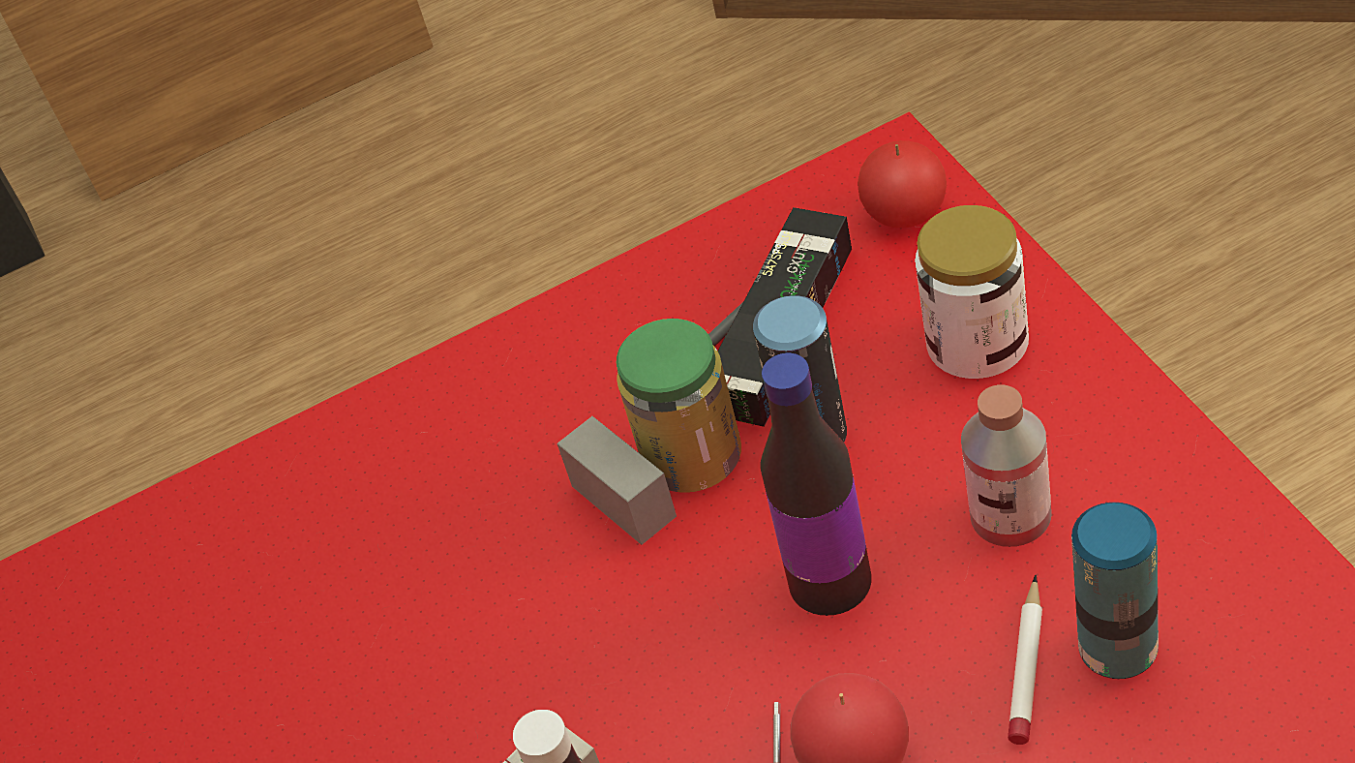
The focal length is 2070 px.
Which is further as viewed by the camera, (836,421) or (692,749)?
(836,421)

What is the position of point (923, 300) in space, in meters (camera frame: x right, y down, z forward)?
(0.184, -0.060, 1.550)

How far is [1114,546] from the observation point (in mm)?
1302

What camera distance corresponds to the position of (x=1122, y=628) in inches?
52.91

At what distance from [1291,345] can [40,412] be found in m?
1.522

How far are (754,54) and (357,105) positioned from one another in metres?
0.561

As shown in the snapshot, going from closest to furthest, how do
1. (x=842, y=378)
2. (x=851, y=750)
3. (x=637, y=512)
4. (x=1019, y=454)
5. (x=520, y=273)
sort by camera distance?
(x=851, y=750) → (x=1019, y=454) → (x=637, y=512) → (x=842, y=378) → (x=520, y=273)

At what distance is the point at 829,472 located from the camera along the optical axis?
1.363 metres

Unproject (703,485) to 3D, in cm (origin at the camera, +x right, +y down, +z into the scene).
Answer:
(1.9, 7.8, 155.3)

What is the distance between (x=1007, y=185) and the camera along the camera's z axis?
2569mm

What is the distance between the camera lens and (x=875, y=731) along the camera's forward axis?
4.354 feet

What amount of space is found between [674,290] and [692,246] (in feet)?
0.168

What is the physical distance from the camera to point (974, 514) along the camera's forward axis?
147.7 centimetres

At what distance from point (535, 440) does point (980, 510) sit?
0.367m

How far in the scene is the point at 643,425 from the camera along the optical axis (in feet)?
4.953

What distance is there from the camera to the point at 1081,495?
1498 millimetres

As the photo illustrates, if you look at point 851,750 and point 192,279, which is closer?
point 851,750
